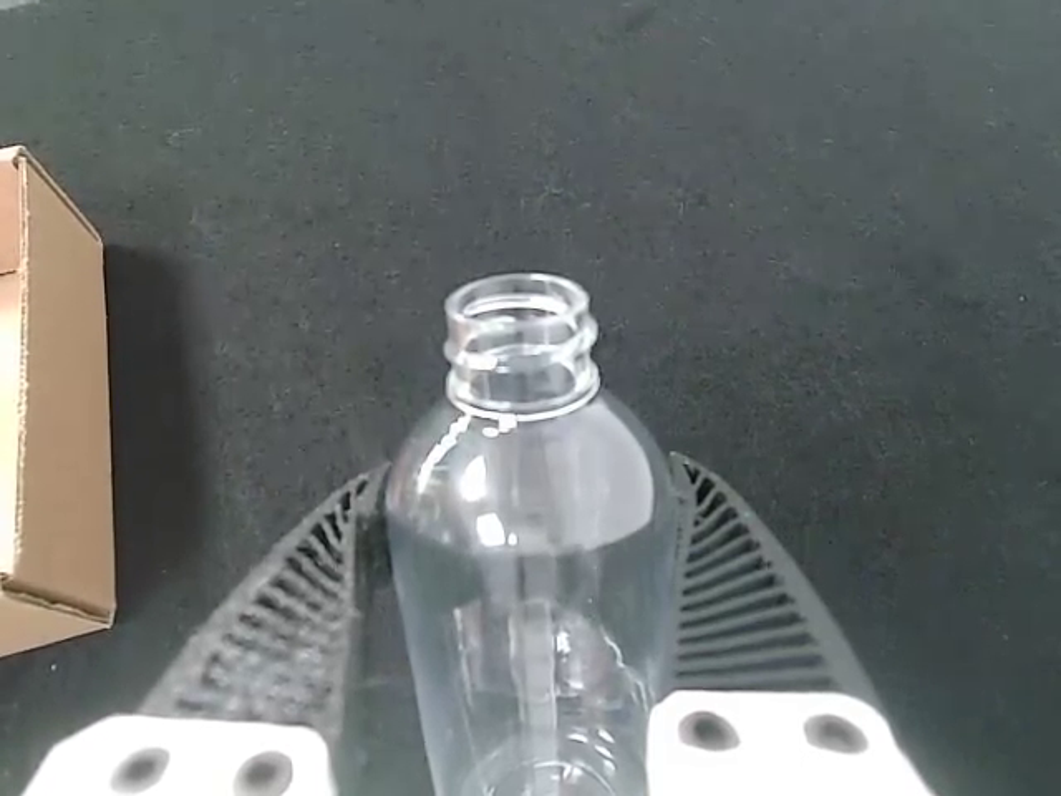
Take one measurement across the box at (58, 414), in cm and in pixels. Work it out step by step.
Real size ≈ 15.6 cm
Endpoints: (58, 186), (58, 640)
Apparent size = 640 − 186 = 454 px
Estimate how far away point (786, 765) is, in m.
0.079
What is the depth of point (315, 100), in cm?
32.7
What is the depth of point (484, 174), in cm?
29.9
